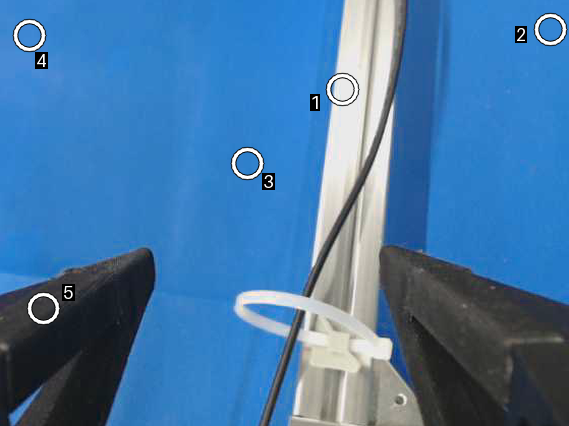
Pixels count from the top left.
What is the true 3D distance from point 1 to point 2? Approx. 13 cm.
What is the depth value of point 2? Approx. 36 cm.
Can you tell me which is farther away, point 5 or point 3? Point 3.
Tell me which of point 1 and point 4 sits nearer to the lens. Point 1.
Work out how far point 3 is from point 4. Approx. 15 cm.
